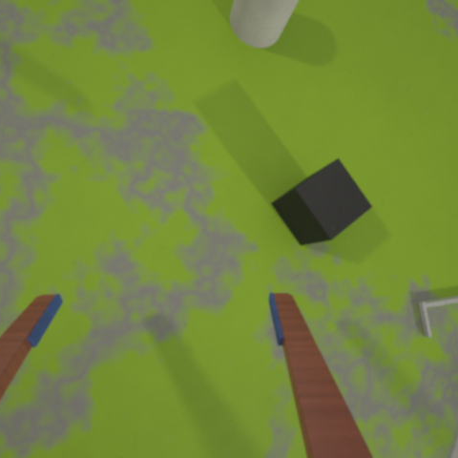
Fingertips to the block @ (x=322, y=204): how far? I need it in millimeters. 89 mm
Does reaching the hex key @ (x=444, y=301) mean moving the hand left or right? right
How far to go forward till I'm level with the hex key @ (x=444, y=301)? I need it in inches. 2.0 in
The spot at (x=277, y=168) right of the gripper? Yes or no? yes
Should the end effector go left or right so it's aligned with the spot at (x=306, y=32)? right
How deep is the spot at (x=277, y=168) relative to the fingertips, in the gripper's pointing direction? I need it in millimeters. 90 mm
